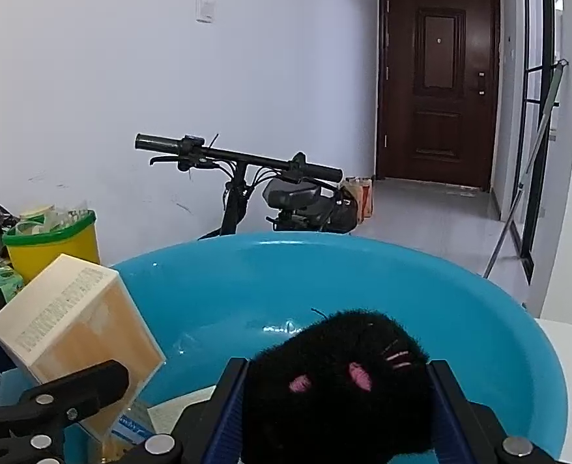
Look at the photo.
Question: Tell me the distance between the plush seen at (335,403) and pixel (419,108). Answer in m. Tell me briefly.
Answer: 4.09 meters or so.

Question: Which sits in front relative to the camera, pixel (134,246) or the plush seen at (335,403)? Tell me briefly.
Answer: I'd say the plush seen at (335,403).

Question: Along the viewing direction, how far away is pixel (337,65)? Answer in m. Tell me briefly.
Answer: The depth is 2.62 meters.

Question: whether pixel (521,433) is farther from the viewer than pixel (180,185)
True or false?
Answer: false

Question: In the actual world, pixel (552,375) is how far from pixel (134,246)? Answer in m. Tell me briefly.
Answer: Approximately 1.13 meters.

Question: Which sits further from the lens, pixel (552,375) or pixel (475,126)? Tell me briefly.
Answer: Pixel (475,126) is further away.

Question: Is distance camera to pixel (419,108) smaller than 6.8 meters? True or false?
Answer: true

